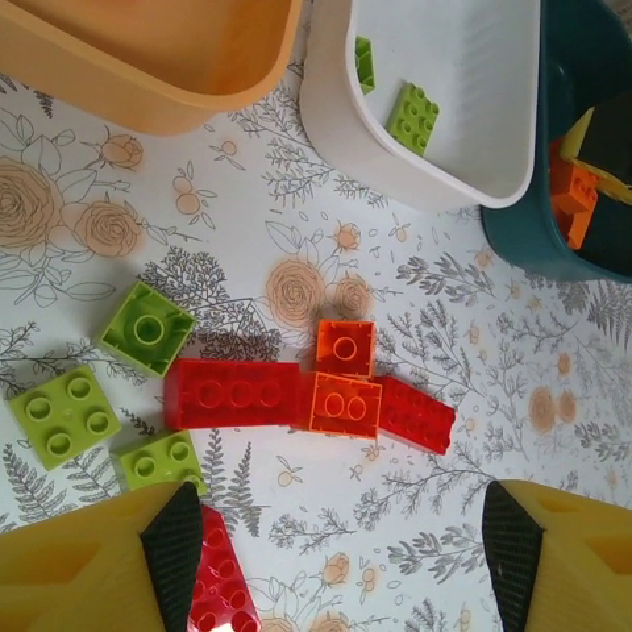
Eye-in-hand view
Operator: If air were blown at the lime brick @ column 66, row 415 from the outside inward toward the photo's middle, which way would the lime brick @ column 66, row 415 be pushed, left or right? Return JSON.
Robot: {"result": "right"}
Operator: Would a leftward sideways sweep of the gripper, in the camera's view, be the direction that could clip the lime brick @ column 66, row 415? Return JSON.
Robot: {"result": "yes"}
Operator: Should the camera swing right or left to bring the orange tray @ column 177, row 65 toward the centre of the view? Return JSON.
Robot: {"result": "left"}
